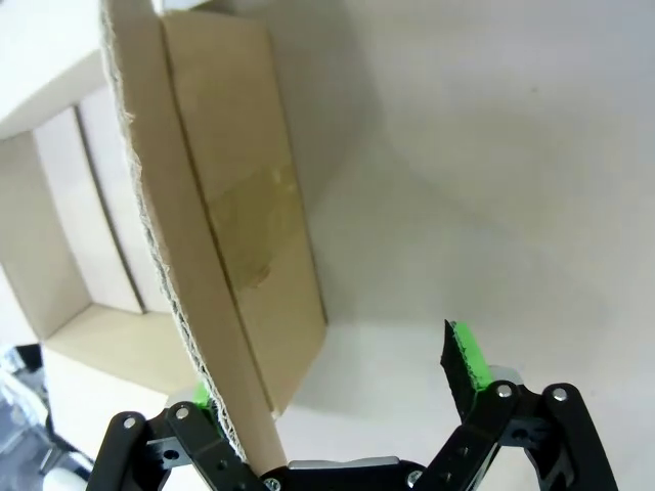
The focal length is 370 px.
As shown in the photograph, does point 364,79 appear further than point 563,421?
Yes

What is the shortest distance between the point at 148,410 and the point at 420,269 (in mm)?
237

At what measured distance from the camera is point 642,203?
175mm

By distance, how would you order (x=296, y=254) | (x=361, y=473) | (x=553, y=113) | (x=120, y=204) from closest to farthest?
(x=361, y=473) → (x=553, y=113) → (x=296, y=254) → (x=120, y=204)

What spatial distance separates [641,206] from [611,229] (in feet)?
0.088

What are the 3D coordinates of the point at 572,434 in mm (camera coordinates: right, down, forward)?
(60, 46, 72)

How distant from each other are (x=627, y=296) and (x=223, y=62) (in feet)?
0.956

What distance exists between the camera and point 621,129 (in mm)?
166

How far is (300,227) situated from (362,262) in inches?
1.97

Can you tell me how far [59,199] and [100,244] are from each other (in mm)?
87

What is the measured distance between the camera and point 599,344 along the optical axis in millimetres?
218

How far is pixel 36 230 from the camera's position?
0.346m

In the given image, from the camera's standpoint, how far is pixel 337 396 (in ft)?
1.058

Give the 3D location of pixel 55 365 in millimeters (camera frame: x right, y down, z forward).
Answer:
(-307, 126, 319)

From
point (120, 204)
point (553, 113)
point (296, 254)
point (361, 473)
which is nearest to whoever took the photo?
point (361, 473)

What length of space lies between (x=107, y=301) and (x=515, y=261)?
438mm

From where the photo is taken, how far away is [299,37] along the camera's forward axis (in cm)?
21.0

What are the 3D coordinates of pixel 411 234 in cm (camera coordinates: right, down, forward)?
(5.2, -1.1, 24.0)

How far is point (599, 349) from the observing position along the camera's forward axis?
22.0cm

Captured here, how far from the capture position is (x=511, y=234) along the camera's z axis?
21.6cm

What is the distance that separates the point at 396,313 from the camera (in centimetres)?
26.7

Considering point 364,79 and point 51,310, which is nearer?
point 364,79
